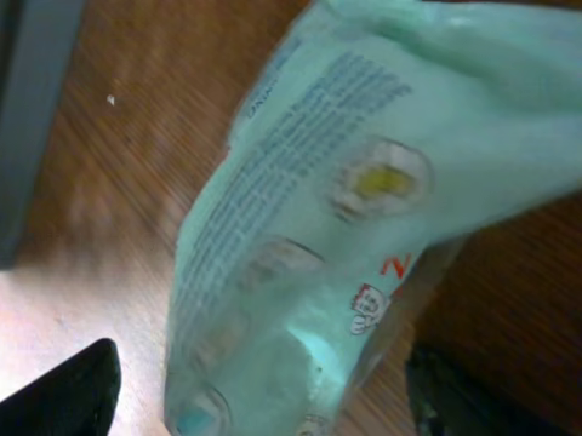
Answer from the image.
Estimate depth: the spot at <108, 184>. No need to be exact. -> Roughly 19 centimetres.
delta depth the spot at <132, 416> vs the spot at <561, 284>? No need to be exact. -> Roughly 9 centimetres.
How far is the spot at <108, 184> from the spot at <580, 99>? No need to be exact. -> Roughly 18 centimetres.
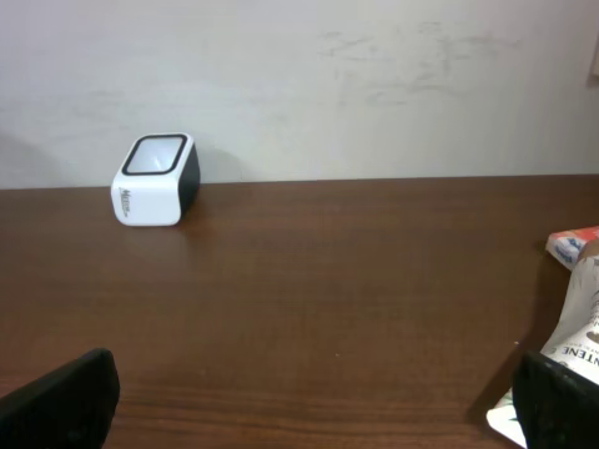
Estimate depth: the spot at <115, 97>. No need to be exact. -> Roughly 61 centimetres.
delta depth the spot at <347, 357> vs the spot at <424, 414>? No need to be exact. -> Roughly 5 centimetres.
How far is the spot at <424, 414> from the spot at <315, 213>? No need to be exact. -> Roughly 31 centimetres.
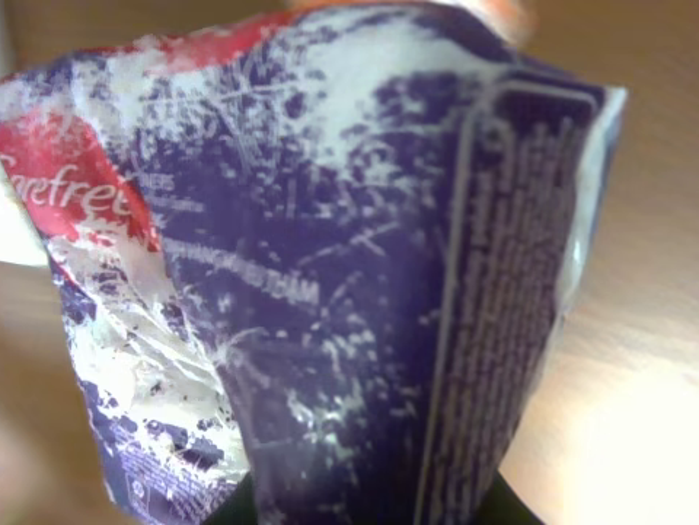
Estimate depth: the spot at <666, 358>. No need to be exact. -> Roughly 20 centimetres.
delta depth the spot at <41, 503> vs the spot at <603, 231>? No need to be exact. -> Roughly 17 centimetres.
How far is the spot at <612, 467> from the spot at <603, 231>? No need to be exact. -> Roughly 12 centimetres.
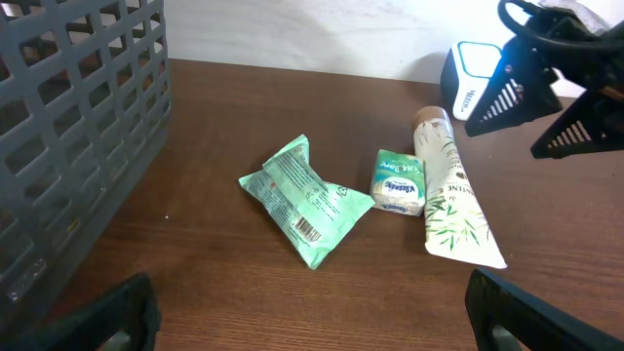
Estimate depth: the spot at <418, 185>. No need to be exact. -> Roughly 32 centimetres.
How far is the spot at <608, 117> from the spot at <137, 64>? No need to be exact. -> Roughly 41 centimetres.
